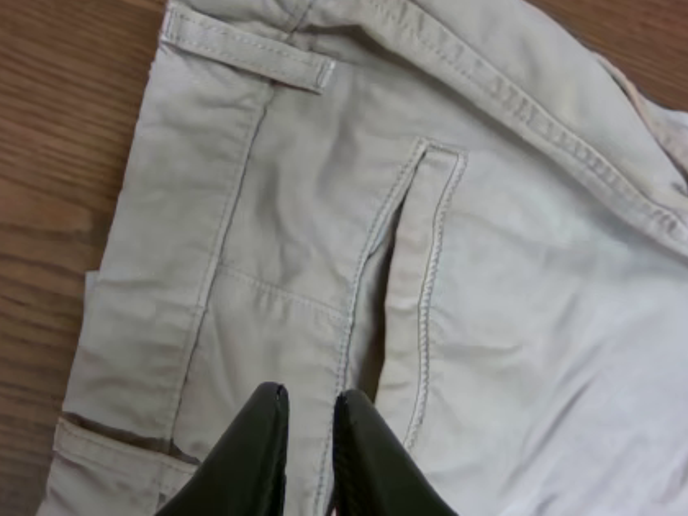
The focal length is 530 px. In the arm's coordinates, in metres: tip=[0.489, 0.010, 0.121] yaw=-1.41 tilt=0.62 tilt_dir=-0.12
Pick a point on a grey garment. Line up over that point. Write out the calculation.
Grey garment: pixel (428, 221)
Going straight down, the gripper lands at: (262, 357)
Offset right in the image ≈ 0.055 m
Offset up in the image ≈ 0.046 m
Image right, in the arm's axes = (cos(yaw), sin(yaw)) = (cos(-1.41), sin(-1.41)) = (0.160, -0.987)
Image up, in the arm's axes = (-sin(yaw), cos(yaw)) = (0.987, 0.160)
Move = offset right * image right + offset up * image up = 0.055 * (0.160, -0.987) + 0.046 * (0.987, 0.160) = (0.054, -0.047) m
Target = tip + move = (0.489, 0.010) + (0.054, -0.047) = (0.543, -0.037) m
Distance to move = sqrt(0.054^2 + (-0.047)^2) = 0.072 m
Lined up already (within 0.02 m)? 0.072 >= 0.02, so no
